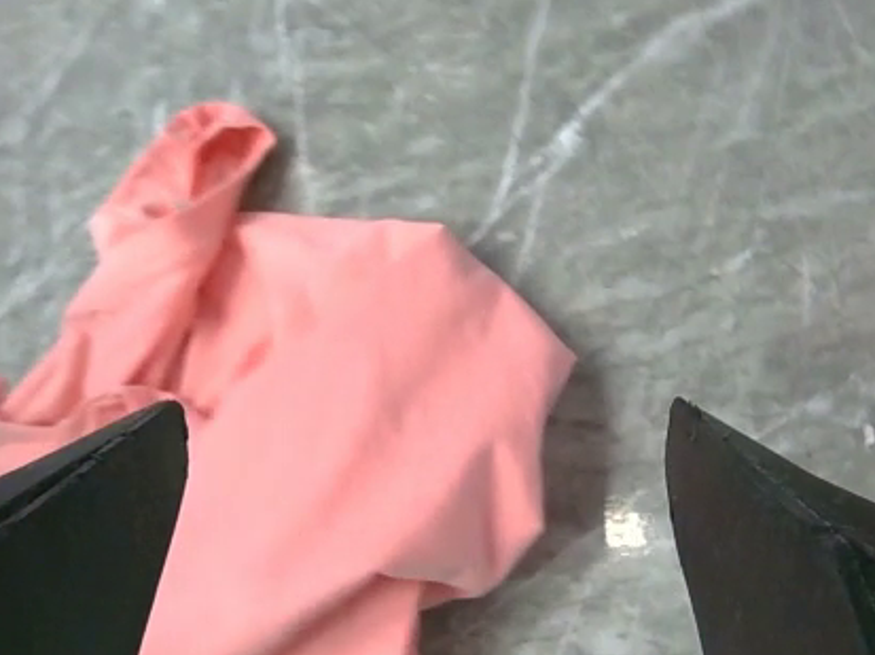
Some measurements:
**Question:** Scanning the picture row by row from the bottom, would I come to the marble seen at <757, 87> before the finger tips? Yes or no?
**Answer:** no

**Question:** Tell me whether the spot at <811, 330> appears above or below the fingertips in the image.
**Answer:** above

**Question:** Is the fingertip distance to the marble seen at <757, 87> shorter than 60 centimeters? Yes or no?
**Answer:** yes

